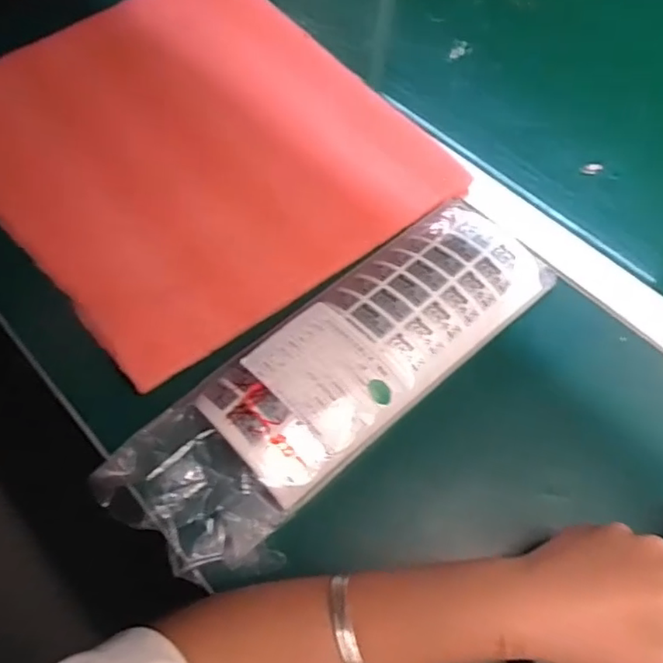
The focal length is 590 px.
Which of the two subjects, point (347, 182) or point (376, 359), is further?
point (347, 182)

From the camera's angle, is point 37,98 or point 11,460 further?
point 11,460

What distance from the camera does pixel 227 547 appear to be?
1.180 feet

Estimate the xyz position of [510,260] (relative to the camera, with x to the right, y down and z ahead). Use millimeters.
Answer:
(136, -54, 447)

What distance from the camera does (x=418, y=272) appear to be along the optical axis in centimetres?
44.0

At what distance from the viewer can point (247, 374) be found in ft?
1.314

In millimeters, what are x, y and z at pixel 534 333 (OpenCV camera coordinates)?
(150, 1, 434)

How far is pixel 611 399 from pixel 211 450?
0.280m

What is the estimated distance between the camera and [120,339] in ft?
1.404

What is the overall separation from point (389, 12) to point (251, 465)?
988 mm

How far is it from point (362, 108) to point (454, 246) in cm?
18.3

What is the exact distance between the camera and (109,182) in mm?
494

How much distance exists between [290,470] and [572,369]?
21.7cm

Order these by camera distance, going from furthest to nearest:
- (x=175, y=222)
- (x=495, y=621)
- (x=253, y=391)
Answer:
(x=175, y=222) → (x=253, y=391) → (x=495, y=621)

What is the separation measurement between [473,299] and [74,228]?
317mm

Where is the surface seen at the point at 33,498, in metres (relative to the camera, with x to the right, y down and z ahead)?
(-0.677, 0.380, 1.332)

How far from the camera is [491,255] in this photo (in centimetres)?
44.5

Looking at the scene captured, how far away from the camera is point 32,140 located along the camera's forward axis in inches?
19.95

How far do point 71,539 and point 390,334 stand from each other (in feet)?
4.260

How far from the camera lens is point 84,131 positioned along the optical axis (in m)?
0.516

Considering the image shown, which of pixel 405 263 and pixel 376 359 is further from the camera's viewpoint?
pixel 405 263

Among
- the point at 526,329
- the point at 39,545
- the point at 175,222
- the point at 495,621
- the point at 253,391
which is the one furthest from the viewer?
the point at 39,545

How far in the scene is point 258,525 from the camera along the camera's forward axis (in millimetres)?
362
